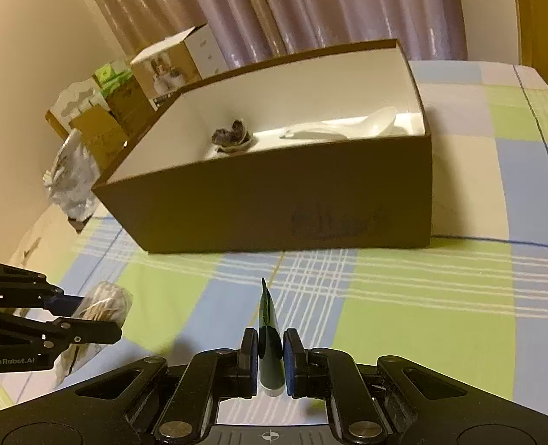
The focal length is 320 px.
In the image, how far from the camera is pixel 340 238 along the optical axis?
293 millimetres

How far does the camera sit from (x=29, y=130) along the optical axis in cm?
131.2

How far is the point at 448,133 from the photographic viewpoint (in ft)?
1.211

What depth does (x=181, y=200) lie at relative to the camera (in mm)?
302

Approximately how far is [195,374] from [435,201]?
0.301 metres

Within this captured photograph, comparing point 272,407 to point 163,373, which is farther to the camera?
point 272,407

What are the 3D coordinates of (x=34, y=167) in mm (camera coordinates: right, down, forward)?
(-1281, -340, 1378)

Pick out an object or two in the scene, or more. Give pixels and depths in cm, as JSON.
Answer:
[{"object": "tube", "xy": [270, 348], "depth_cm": 11.6}, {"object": "swabs", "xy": [104, 303], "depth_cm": 21.7}]

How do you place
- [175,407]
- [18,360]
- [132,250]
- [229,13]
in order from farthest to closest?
[229,13]
[132,250]
[18,360]
[175,407]

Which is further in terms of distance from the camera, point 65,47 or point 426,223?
point 65,47

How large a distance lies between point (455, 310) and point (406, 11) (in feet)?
4.615

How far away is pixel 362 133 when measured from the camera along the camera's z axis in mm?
397

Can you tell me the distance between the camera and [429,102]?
43.2 cm

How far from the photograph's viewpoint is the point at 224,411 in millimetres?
222

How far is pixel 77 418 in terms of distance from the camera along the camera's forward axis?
49mm

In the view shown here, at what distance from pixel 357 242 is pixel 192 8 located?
1.680 meters

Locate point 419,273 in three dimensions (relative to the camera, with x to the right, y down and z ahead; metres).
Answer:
(0.126, 0.041, 0.256)

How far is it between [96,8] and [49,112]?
34.80 inches
